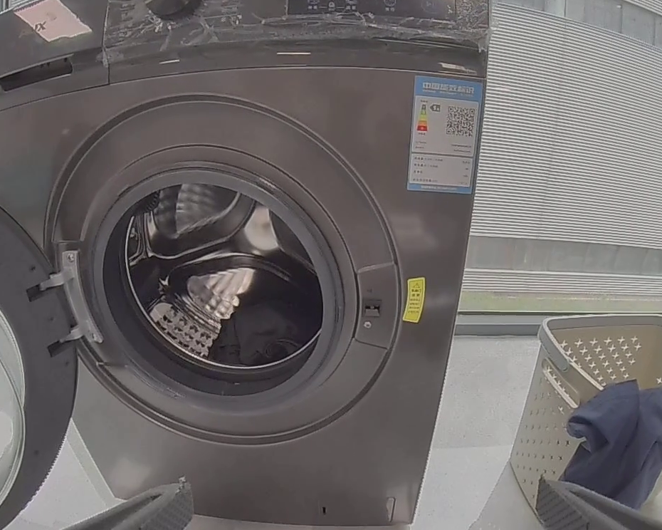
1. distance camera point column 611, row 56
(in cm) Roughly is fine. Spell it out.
ninety-four centimetres
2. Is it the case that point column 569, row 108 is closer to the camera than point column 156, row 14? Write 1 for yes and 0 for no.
0
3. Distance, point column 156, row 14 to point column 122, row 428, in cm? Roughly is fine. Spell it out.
fifty-six centimetres
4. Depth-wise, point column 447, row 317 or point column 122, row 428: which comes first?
point column 447, row 317
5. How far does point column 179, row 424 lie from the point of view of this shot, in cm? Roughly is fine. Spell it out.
fifty centimetres
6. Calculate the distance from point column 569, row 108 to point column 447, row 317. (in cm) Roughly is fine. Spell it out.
one hundred five centimetres
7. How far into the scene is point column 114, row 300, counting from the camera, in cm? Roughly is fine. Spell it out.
forty-five centimetres
